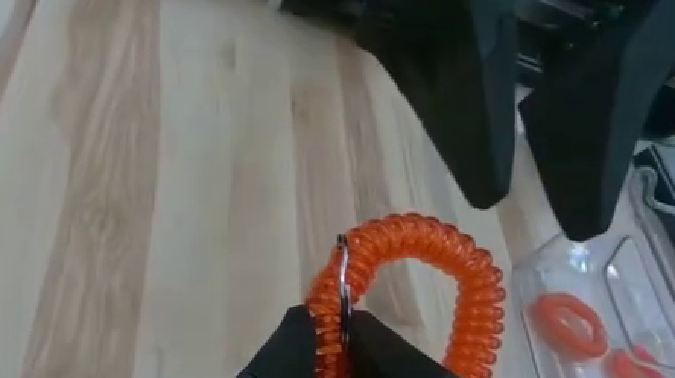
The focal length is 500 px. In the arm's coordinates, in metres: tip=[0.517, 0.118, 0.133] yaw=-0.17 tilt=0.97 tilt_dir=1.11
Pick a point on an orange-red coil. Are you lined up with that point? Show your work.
Orange-red coil: pixel (397, 237)
Spot straight below the gripper: (331, 327)
Offset right in the picture ~ 0.005 m
Offset up in the picture ~ 0.012 m
Picture right, in the arm's axes = (cos(yaw), sin(yaw)) = (cos(-0.17), sin(-0.17)) = (0.986, -0.169)
Picture up, in the arm's axes = (-sin(yaw), cos(yaw)) = (0.169, 0.986)
Move = offset right * picture right + offset up * picture up = 0.005 * (0.986, -0.169) + 0.012 * (0.169, 0.986) = (0.007, 0.011) m
Target = tip + move = (0.517, 0.118) + (0.007, 0.011) = (0.524, 0.129) m
Length of the move = sqrt(0.007**2 + 0.011**2) = 0.013 m
Lined up (within 0.02 m)? 0.013 < 0.02, so yes
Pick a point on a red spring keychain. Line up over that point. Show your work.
Red spring keychain: pixel (570, 325)
Spot straight below the gripper: (331, 327)
Offset right in the picture ~ 0.275 m
Offset up in the picture ~ 0.095 m
Picture right, in the arm's axes = (cos(yaw), sin(yaw)) = (cos(-0.17), sin(-0.17)) = (0.986, -0.169)
Picture up, in the arm's axes = (-sin(yaw), cos(yaw)) = (0.169, 0.986)
Move = offset right * picture right + offset up * picture up = 0.275 * (0.986, -0.169) + 0.095 * (0.169, 0.986) = (0.287, 0.047) m
Target = tip + move = (0.517, 0.118) + (0.287, 0.047) = (0.804, 0.165) m
Length of the move = sqrt(0.287**2 + 0.047**2) = 0.291 m
Lined up before moving (within 0.02 m)? 0.291 >= 0.02, so no
